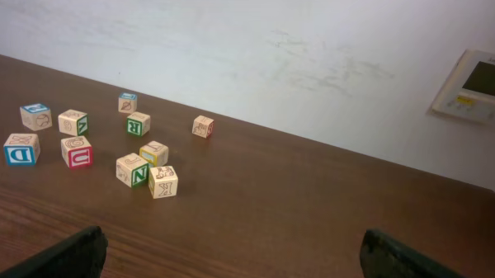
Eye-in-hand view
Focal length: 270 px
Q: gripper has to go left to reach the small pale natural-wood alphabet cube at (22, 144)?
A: Yes.
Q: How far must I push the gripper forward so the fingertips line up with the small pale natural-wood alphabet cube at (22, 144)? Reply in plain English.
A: About 0.230 metres, forward only.
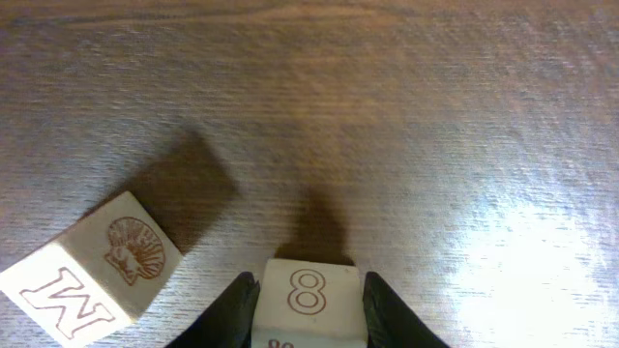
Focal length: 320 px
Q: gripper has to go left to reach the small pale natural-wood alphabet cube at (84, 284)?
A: Yes.
